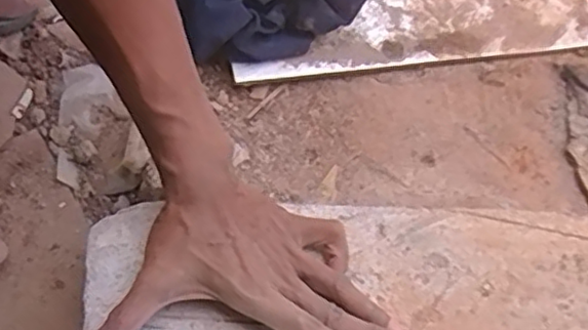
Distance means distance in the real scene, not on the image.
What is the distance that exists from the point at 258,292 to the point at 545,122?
0.383 m

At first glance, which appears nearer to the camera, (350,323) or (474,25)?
(350,323)

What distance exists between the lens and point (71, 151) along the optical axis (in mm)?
576

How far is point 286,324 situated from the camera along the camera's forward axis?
1.385ft

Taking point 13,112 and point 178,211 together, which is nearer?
point 178,211

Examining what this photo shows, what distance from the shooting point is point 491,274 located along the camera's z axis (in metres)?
0.489

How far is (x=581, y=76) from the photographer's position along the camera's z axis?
685mm

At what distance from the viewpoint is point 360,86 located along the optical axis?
26.00 inches

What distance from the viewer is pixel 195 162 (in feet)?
1.364

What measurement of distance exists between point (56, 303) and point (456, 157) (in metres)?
0.380

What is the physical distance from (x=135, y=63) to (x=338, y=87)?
1.003ft

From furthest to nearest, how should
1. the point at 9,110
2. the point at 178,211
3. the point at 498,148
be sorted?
the point at 498,148 > the point at 9,110 > the point at 178,211

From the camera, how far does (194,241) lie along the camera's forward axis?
16.55 inches

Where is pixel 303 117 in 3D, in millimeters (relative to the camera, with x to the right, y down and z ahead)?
(7, -45, 637)

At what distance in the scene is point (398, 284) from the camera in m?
0.474

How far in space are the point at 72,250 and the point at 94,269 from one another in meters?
0.108

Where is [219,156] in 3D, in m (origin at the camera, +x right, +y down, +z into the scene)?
(-0.049, -0.006, 0.427)

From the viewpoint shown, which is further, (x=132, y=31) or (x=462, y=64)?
(x=462, y=64)

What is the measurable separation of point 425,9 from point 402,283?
32.6 centimetres

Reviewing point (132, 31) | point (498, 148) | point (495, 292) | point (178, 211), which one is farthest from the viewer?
point (498, 148)

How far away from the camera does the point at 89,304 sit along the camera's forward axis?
0.436m

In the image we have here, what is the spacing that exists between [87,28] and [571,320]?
14.87 inches

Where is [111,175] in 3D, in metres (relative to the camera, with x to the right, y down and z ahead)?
(-0.161, 0.010, 0.570)
